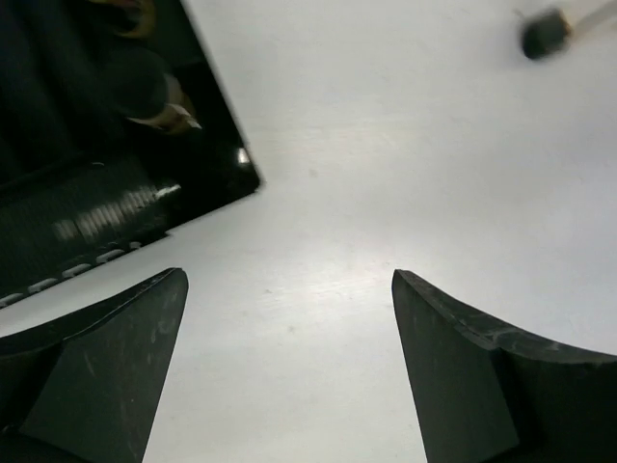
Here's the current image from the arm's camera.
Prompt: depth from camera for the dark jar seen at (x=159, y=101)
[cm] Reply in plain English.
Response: I'd estimate 21.7 cm.

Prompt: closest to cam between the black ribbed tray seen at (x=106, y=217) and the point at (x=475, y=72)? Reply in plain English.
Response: Looks like the black ribbed tray seen at (x=106, y=217).

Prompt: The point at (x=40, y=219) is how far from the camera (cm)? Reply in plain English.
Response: Close to 28.7 cm.

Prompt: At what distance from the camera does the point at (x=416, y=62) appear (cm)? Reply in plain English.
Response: Somewhere near 34.6 cm.

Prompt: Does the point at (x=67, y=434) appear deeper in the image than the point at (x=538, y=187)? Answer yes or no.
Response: no

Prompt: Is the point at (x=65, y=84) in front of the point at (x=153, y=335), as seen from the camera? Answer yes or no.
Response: no

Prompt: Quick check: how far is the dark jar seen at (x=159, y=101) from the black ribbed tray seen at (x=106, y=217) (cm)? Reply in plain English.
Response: It comes to 11.5 cm.

